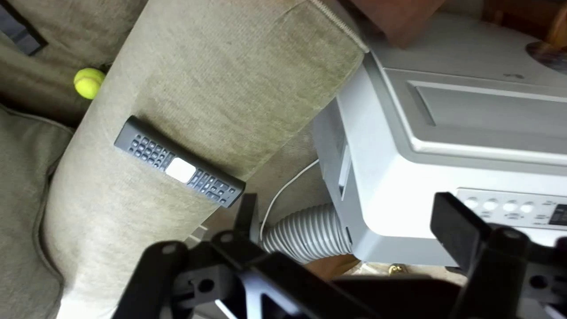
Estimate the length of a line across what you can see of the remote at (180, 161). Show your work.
Real size ≈ 4.6 cm
Edges: (172, 176), (188, 150)
Size in the image = √((188 − 172)² + (176 − 150)²) = 31 px
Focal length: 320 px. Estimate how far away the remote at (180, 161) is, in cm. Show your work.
Depth = focal length × real size ÷ size in the image = 320 × 4.6 ÷ 31 = 47.5 cm
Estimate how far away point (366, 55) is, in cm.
52.4
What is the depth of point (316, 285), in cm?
8.4
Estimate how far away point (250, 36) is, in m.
0.39
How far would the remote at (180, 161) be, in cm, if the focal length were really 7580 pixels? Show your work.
Depth = focal length × real size ÷ size in the image = 7580 × 4.6 ÷ 31 = 1124.8 cm
